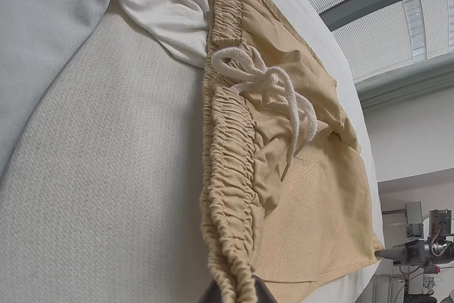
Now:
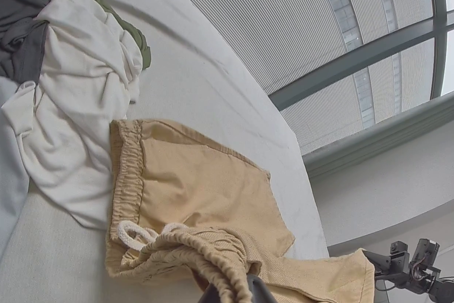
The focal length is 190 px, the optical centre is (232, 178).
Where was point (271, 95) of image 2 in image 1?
[320, 14]
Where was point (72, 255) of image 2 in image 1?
[161, 83]
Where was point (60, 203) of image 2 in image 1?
[146, 27]
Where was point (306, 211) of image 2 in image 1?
[362, 134]
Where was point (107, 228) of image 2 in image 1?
[205, 64]
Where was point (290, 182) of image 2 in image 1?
[348, 99]
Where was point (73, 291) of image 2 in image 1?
[162, 125]
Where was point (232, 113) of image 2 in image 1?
[293, 13]
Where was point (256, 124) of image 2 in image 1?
[314, 32]
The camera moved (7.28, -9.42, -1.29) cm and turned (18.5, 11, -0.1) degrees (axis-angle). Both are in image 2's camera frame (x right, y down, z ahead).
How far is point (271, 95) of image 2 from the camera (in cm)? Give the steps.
Same point in image 1: (320, 14)
Lens distortion: too large to triangulate
Estimated depth ≈ 145.1 cm
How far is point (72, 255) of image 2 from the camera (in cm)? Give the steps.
Same point in image 1: (161, 83)
Lens distortion: too large to triangulate
Estimated depth ≈ 13.2 cm
